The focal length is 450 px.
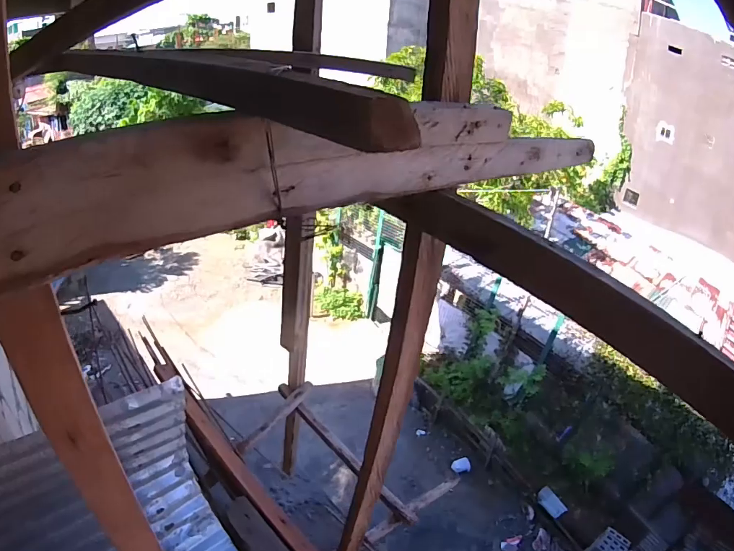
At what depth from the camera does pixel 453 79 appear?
0.592 metres

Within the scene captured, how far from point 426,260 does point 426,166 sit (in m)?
0.196

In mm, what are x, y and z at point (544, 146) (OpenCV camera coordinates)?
(356, -257, 800)

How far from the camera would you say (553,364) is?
5272 mm

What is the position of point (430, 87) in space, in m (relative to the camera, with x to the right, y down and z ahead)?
(0.097, -0.265, 0.584)

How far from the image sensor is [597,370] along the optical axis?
4.732 meters

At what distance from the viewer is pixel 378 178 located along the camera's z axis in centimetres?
52.9

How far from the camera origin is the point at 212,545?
1.233 metres

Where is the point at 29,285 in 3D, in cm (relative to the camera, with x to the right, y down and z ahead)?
(-28.1, 0.2, 29.4)

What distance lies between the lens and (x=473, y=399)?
581.8 centimetres

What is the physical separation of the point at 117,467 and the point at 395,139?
518 millimetres

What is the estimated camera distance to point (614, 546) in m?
3.304

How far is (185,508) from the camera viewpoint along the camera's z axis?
1240 mm

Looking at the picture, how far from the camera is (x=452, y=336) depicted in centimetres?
674.3
